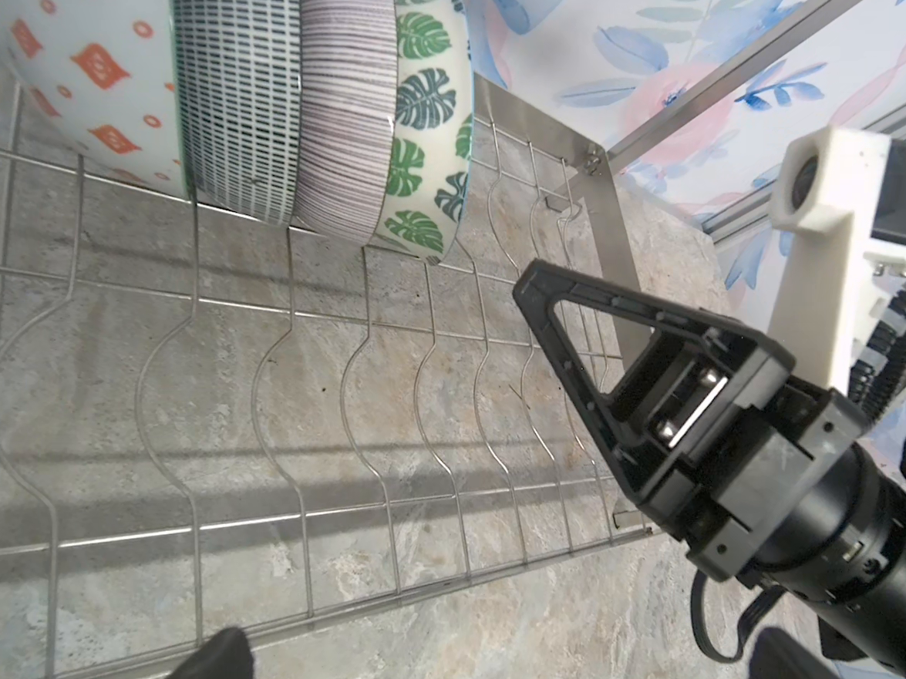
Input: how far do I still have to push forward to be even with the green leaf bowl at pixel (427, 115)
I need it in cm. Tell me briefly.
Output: 16.6 centimeters forward.
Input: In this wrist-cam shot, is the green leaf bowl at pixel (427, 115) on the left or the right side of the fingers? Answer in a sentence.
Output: The answer is left.
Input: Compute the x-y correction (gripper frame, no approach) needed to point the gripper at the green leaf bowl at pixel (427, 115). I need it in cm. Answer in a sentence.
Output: You'd move 2.9 centimeters left and 7.6 centimeters up.
